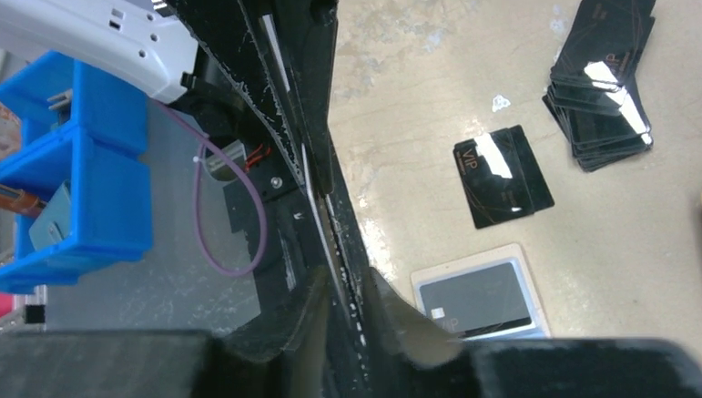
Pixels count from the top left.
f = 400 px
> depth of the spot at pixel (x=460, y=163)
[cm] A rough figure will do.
approximately 39cm
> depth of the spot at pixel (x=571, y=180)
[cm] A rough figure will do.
approximately 35cm
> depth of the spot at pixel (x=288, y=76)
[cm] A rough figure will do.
approximately 13cm
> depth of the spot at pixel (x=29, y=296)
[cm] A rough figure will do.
approximately 61cm
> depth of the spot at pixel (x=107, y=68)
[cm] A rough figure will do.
approximately 33cm
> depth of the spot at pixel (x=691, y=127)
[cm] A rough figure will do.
approximately 32cm
